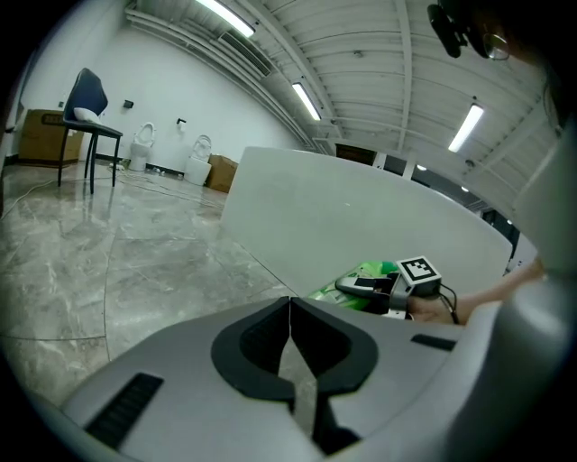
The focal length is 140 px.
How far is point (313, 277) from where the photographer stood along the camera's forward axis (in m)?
0.527

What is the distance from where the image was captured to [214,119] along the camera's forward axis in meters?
2.356

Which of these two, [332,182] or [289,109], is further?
[289,109]

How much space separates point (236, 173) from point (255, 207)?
32.6 centimetres

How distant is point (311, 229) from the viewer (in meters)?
0.535

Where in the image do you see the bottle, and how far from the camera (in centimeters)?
[366,274], 24.3 centimeters

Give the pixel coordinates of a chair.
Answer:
[87,92]

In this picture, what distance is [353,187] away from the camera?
442 millimetres

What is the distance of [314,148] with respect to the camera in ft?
15.647

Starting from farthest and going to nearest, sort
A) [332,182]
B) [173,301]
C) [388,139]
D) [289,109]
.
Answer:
1. [289,109]
2. [388,139]
3. [332,182]
4. [173,301]

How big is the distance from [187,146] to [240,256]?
3.176m

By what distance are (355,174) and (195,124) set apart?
3498mm

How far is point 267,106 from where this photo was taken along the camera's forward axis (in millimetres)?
2974

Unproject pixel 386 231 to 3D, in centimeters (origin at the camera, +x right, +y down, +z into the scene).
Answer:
(32.0, -0.2, 38.4)

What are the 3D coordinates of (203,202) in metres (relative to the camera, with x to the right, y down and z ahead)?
(-0.881, -0.310, 1.280)

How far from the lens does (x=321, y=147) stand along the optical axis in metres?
4.575

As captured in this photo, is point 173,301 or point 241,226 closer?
point 173,301

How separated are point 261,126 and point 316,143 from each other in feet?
6.928

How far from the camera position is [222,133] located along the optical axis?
266.1cm
